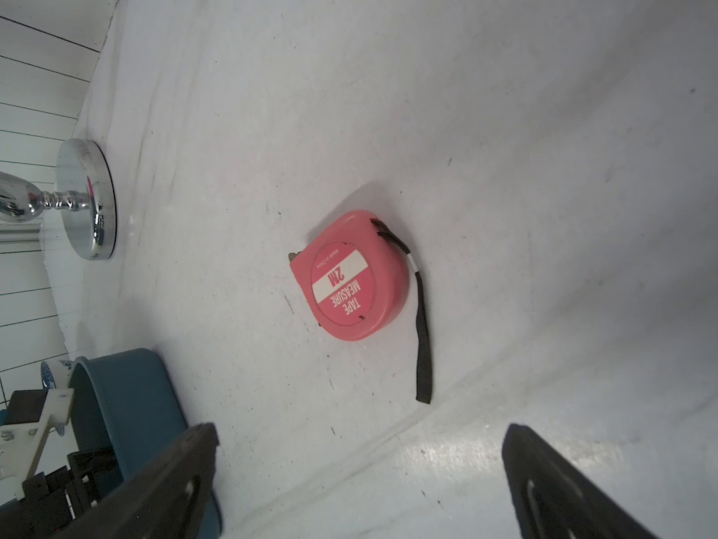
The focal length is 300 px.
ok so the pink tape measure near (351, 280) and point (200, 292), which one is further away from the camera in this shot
point (200, 292)
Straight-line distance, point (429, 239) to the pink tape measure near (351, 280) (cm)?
4.3 cm
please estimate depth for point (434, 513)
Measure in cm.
16.6 cm
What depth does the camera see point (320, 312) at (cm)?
16.8 cm
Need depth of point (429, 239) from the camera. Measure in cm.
14.8 cm
